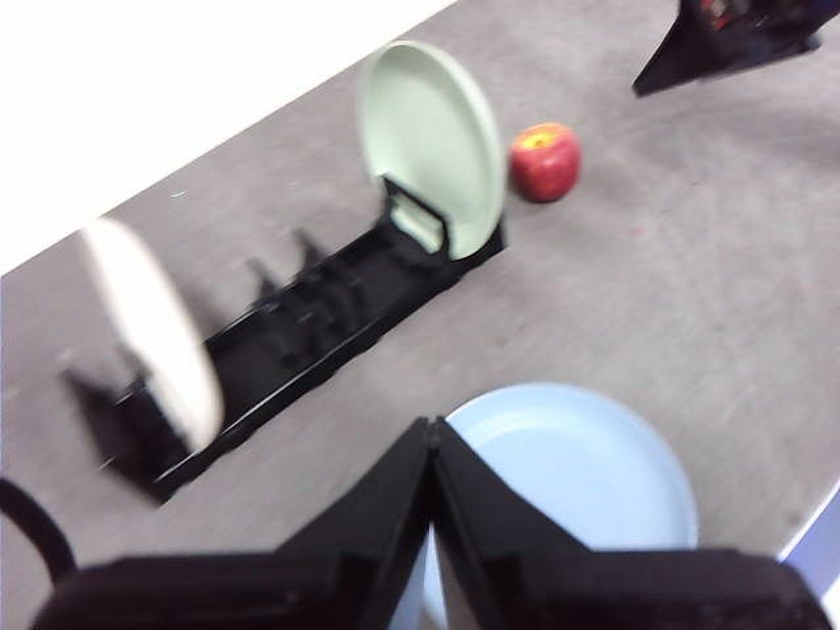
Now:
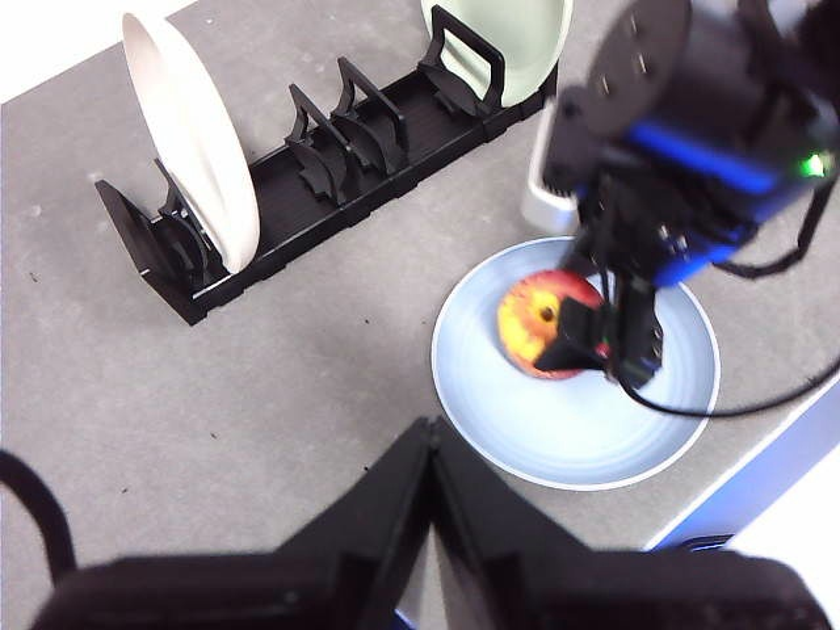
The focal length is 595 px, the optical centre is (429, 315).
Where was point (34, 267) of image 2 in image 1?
[7, 453]
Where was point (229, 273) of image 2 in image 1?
[192, 451]
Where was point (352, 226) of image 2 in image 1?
[319, 386]
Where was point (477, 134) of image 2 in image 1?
[434, 284]
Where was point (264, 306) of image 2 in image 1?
[232, 480]
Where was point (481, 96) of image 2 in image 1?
[434, 250]
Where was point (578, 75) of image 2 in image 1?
[525, 219]
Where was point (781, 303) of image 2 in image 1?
[749, 435]
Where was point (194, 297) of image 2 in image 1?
[160, 478]
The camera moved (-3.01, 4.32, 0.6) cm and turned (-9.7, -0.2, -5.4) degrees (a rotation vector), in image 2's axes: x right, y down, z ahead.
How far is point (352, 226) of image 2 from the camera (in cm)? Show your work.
Same point in image 1: (319, 386)
Lens distortion: small
Without the rotation = (319, 386) rotated by (9.7, 0.2, 5.4) degrees = (320, 275)
Disparity in y = 275 - 226 = 49 px
Pixels from centre = 275 - 315 = -40 px
Depth = (focal length * move down - pixels from centre * move ahead) / disparity = (595 * 4.32 - (-40) * 0.6) / 49 = (2570.4 - (-24)) / 49 = 2594.4 / 49 = 52.9 cm
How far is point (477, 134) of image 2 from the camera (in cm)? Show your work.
Same point in image 1: (434, 284)
Lens distortion: small
Without the rotation = (434, 284) rotated by (9.7, 0.2, 5.4) degrees = (444, 182)
Disparity in y = 182 - 134 = 48 px
Pixels from centre = 182 - 315 = -133 px
Depth = (focal length * move down - pixels from centre * move ahead) / disparity = (595 * 4.32 - (-133) * 0.6) / 48 = (2570.4 - (-79.8)) / 48 = 2650.2 / 48 = 55.2 cm
